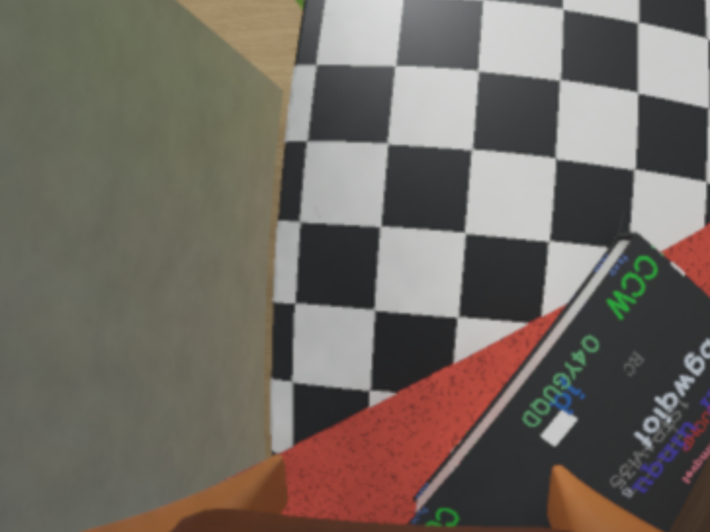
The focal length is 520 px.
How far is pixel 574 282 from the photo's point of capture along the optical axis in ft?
0.60

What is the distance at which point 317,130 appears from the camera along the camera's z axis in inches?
7.83

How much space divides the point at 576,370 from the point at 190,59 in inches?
28.43

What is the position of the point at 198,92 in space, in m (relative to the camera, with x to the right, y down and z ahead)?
(-0.244, -0.266, 0.749)

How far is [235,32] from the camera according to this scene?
3.690 feet

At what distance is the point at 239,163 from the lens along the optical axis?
3.061ft

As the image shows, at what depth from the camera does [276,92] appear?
1069 mm

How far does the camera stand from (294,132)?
20.1cm

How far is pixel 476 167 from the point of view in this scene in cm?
18.8

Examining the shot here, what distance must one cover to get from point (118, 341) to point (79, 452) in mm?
147

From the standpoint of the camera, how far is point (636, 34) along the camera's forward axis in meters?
0.17

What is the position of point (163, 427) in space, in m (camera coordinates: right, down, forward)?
(-0.289, 0.228, 0.710)

